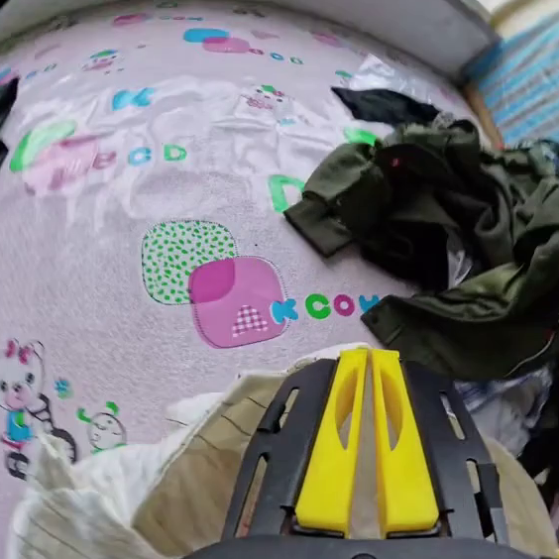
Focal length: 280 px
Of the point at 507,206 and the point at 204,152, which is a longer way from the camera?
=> the point at 204,152
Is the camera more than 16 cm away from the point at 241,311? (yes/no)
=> yes
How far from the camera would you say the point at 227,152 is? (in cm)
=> 43.1 cm
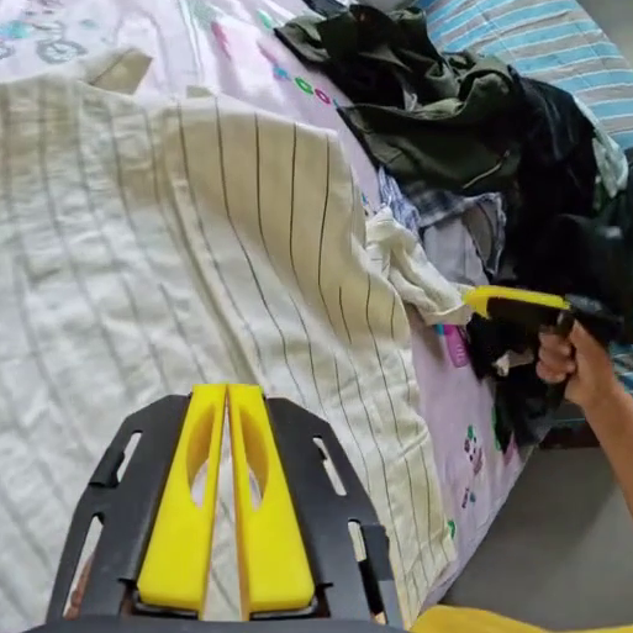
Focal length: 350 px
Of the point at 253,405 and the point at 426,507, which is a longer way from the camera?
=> the point at 426,507
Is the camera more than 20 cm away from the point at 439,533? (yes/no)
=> yes
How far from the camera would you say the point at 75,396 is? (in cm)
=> 15.3 cm
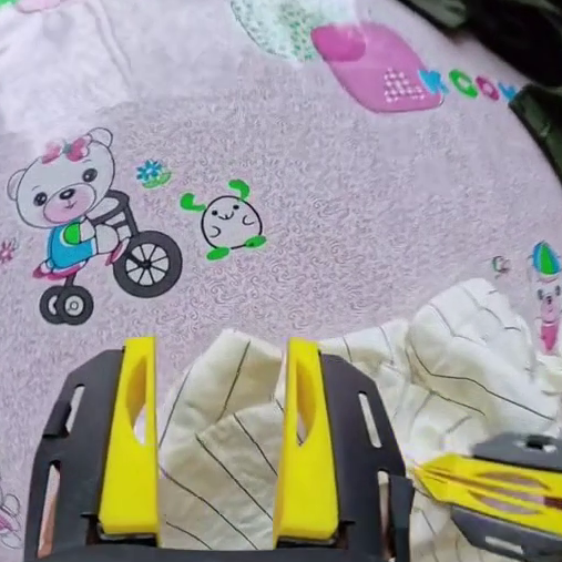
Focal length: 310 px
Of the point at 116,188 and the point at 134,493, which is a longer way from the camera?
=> the point at 116,188
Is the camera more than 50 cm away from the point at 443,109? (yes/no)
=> no
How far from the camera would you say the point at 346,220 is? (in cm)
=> 22.7 cm
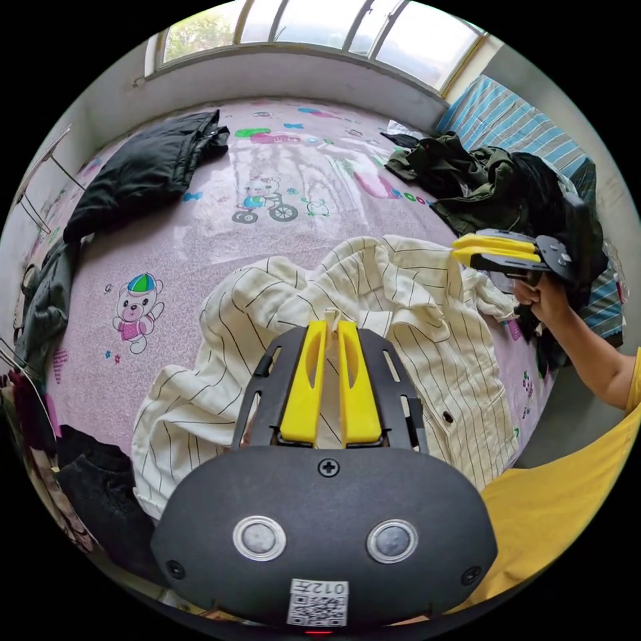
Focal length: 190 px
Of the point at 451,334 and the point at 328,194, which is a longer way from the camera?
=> the point at 328,194
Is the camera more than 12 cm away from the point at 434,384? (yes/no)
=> yes
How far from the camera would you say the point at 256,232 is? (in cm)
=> 26.2 cm
